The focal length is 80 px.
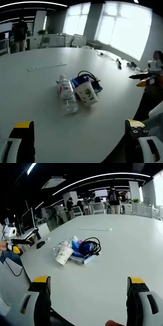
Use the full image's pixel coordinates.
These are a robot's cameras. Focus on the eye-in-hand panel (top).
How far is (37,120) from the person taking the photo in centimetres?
21.2

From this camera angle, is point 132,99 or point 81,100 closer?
point 81,100

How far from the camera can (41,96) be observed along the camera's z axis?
0.987 feet

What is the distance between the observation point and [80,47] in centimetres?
206.6

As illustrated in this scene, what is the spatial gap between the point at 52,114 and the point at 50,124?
3.9 centimetres

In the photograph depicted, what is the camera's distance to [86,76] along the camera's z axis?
0.431 meters

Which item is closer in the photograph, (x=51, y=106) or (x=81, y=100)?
(x=51, y=106)

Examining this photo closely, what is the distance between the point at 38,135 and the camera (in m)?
0.170

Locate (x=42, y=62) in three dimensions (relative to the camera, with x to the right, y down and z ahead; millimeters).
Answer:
(-300, -155, 571)

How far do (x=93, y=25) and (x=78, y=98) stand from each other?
9.788 feet

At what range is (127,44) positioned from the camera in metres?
1.902

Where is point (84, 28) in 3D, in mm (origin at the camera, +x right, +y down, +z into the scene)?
(139, -2109, 2707)

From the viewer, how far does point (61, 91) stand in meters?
0.285

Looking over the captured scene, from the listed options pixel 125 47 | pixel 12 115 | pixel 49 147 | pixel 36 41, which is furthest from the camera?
pixel 36 41

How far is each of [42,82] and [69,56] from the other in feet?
1.685

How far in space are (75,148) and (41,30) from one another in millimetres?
3864

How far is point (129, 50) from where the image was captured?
191.9 centimetres
